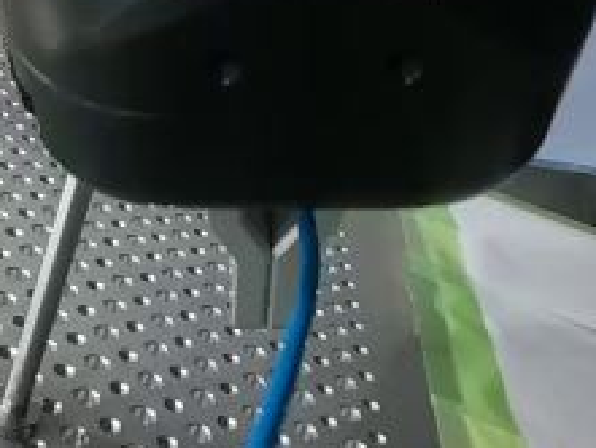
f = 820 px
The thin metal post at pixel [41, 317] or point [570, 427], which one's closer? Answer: That would be the thin metal post at pixel [41, 317].
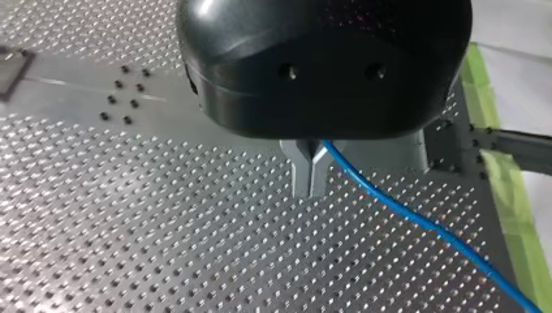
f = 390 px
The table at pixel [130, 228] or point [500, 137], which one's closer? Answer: That would be the table at pixel [130, 228].
